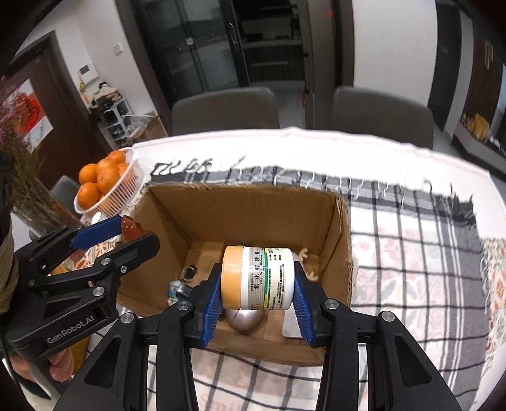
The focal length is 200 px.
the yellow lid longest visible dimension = 3.6 cm
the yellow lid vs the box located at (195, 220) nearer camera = The yellow lid
